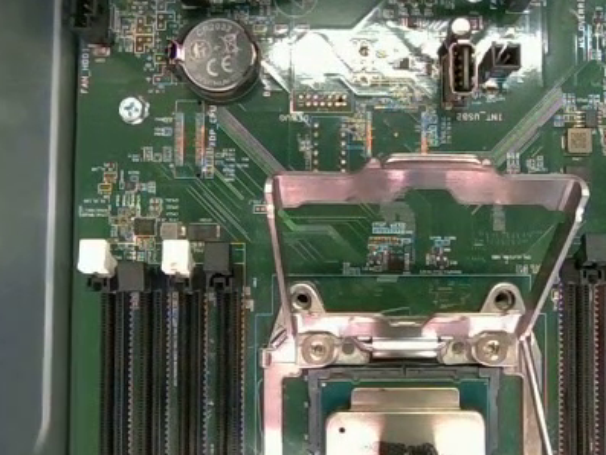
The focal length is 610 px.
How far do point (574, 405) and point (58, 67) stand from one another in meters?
0.17

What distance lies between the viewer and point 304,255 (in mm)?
168

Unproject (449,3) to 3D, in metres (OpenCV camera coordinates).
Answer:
(0.041, -0.063, 0.166)

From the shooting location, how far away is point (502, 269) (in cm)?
16.3

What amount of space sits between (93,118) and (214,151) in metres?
0.04

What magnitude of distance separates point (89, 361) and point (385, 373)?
8.0 cm

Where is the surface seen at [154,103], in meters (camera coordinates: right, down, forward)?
(-0.041, -0.035, 0.172)

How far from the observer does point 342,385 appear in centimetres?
16.0

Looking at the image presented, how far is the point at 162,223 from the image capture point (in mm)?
171

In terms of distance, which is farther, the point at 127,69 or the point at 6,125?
the point at 127,69

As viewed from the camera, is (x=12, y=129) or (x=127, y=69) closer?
(x=12, y=129)

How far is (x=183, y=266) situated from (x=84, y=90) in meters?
0.06

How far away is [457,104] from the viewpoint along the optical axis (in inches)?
6.46

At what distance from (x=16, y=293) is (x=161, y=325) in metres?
0.04

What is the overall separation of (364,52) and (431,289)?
69mm

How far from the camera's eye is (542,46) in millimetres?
163

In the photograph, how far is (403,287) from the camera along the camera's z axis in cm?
16.5

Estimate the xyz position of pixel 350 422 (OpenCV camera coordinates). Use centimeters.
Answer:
(1.3, 5.1, 15.7)

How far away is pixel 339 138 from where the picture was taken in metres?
0.17

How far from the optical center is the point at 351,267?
166 mm
